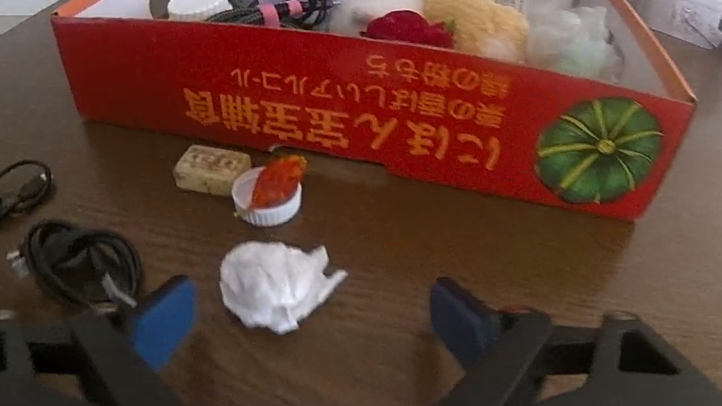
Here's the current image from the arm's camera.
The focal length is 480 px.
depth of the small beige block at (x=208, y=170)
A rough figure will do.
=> The camera is 22 cm from the small beige block at (x=208, y=170).
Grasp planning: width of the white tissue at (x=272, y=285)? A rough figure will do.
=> I'd estimate 3 cm.
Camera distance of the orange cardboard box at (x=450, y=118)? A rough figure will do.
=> 20 cm from the camera.
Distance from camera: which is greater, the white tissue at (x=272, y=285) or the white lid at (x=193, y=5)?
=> The white lid is further.
